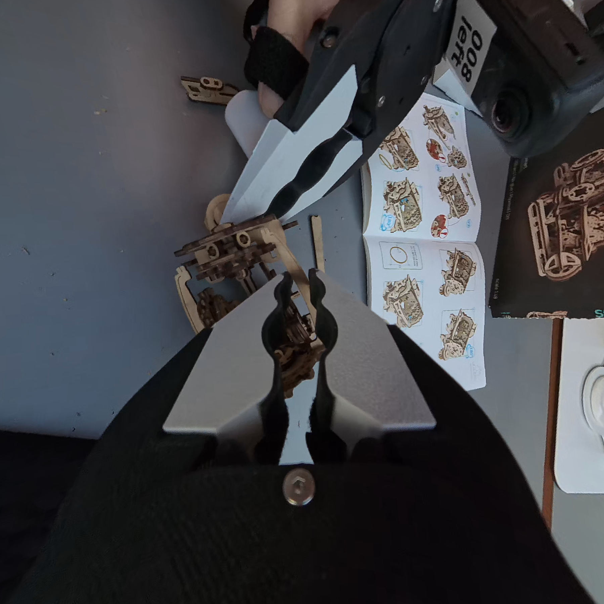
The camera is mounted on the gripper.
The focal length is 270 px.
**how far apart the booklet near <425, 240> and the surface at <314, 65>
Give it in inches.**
7.6 inches.

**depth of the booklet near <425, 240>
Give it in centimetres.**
26.3 centimetres.

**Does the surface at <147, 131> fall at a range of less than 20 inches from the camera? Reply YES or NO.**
YES.

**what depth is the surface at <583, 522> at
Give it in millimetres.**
332 millimetres.

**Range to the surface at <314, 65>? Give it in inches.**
4.5 inches.

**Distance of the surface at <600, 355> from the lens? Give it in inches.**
14.1 inches.

